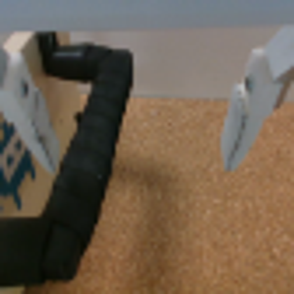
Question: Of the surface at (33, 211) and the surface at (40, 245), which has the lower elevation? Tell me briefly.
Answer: Of the surface at (33, 211) and the surface at (40, 245), the surface at (33, 211) is lower.

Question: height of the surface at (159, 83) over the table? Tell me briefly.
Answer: The surface at (159, 83) is 0.9in above the table.

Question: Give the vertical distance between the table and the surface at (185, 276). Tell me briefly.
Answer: Measured up from the table, the surface at (185, 276) is at 0.0in.

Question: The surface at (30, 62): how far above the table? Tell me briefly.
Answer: The surface at (30, 62) is 6.4in above the table.

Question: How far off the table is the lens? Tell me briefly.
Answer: The lens's height over the table is 12.3in.

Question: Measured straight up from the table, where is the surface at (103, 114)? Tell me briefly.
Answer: The surface at (103, 114) is 6.4in above the table.

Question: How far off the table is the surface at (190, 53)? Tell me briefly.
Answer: Measured up from the table, the surface at (190, 53) is at 2.7in.

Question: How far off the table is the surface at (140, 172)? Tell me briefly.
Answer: Relative to the table, the height of the surface at (140, 172) is 0.0in.

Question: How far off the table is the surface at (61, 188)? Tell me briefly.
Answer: Measured up from the table, the surface at (61, 188) is at 6.4in.

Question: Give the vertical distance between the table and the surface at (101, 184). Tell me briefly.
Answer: The surface at (101, 184) is 6.2in above the table.

